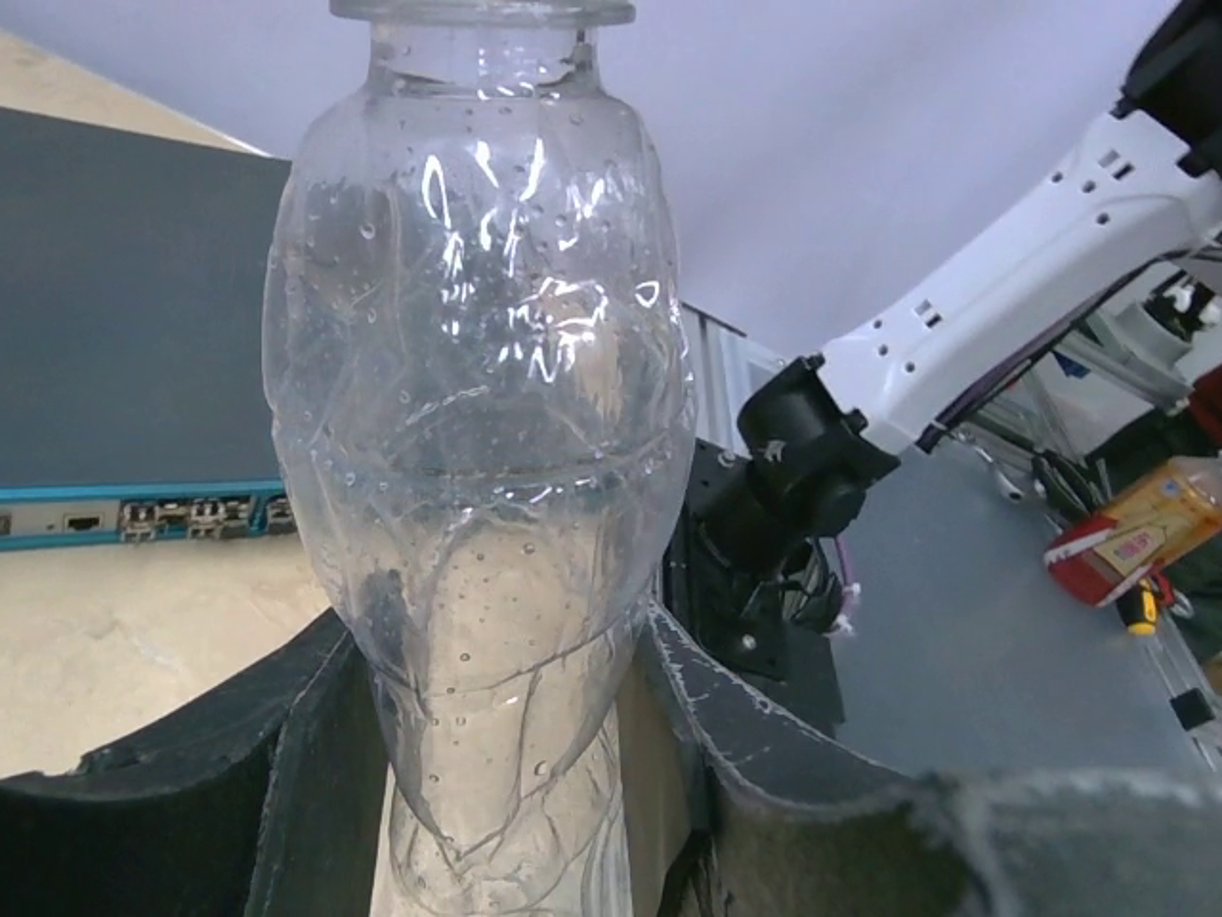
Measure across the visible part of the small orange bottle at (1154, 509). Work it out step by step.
True span ~ 7.0 cm
Opposite edges: (1136, 482), (1185, 553)
Span in pixels = sqrt((1185 - 1136)**2 + (553 - 482)**2) = 86 px
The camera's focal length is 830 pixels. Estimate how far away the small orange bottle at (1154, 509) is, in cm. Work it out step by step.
Distance = focal length * true span / span in pixels = 830 * 7.0 / 86 = 67.6 cm
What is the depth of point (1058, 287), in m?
0.405
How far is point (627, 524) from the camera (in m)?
0.091
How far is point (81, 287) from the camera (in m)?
0.423
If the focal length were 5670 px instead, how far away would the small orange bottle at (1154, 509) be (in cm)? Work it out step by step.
Distance = focal length * true span / span in pixels = 5670 * 7.0 / 86 = 461.5 cm
